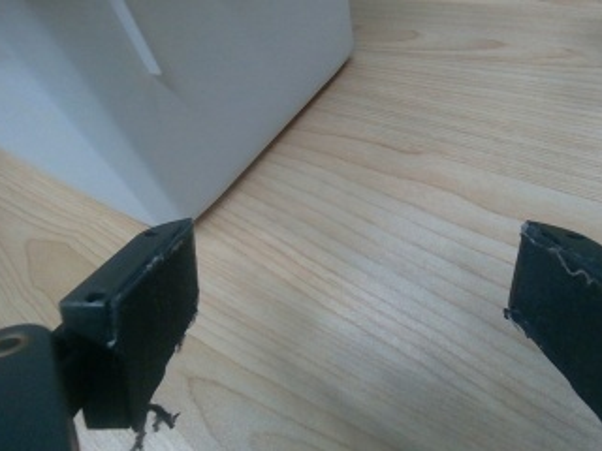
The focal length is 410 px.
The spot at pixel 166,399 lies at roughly 136 millimetres from the camera.
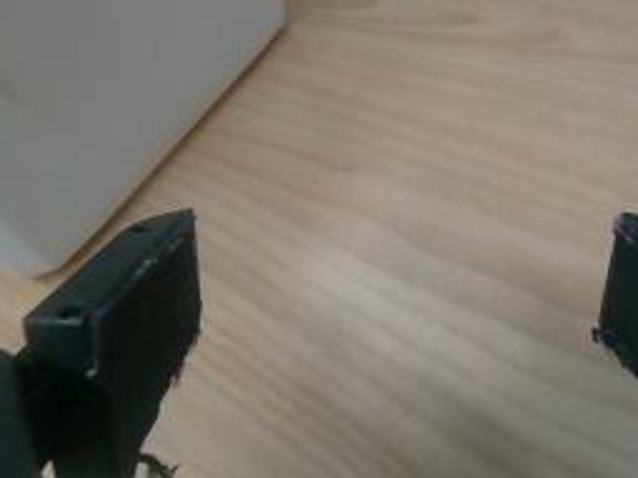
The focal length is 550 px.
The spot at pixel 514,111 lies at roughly 187 millimetres from the camera.
